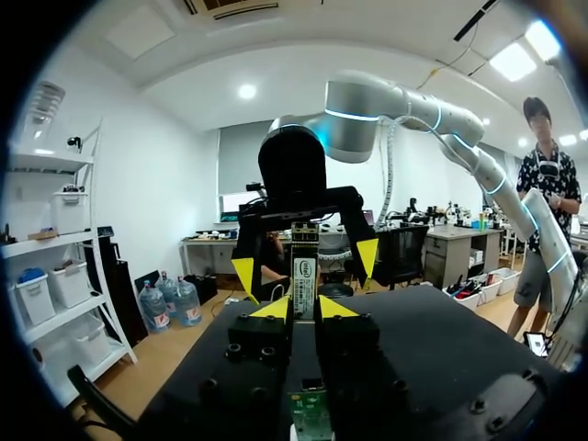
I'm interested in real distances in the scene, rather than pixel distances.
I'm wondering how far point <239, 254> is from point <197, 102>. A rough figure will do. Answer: Straight line: 9 ft.
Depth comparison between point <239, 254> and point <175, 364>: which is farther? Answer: I think point <175, 364>.
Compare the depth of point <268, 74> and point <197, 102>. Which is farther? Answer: point <197, 102>
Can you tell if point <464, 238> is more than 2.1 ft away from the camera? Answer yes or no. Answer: yes
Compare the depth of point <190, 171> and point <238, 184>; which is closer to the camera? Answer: Point <190, 171> is the nearer one.
